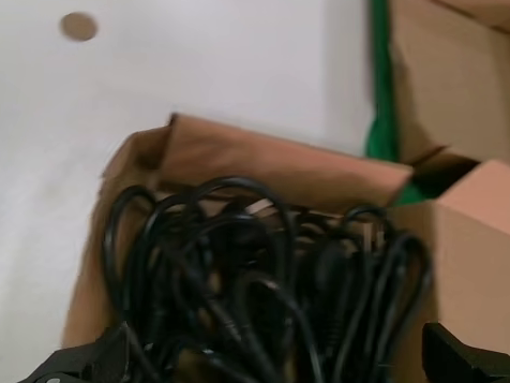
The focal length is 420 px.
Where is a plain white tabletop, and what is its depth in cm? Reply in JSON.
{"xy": [111, 59], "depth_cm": 31.8}
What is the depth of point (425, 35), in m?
0.445
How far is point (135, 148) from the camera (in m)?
0.254
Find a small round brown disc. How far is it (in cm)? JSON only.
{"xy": [78, 27], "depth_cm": 31.9}
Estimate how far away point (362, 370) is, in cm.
25.3
